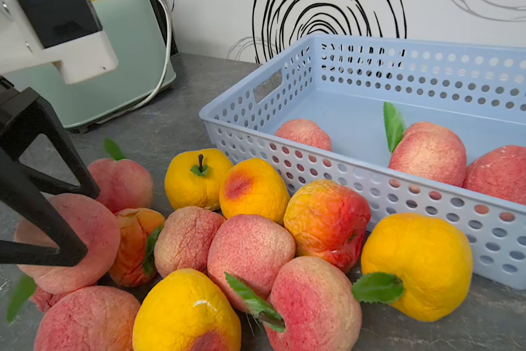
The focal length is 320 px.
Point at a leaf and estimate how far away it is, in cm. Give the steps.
Location: (263, 310)
Edges: (227, 280), (285, 329)
Size in pixels = sqrt((285 - 227)^2 + (329 - 280)^2) = 76 px
Physical size: about 4.8 cm
Distance from the camera = focal length * physical size / size in pixels = 320 * 4.8 / 76 = 20.2 cm
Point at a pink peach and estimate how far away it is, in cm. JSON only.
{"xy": [85, 213], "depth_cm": 22.6}
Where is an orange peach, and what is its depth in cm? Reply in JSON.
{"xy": [329, 213], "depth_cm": 24.0}
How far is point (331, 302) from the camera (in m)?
0.190
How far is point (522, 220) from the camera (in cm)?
20.4
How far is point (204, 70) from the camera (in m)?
0.678
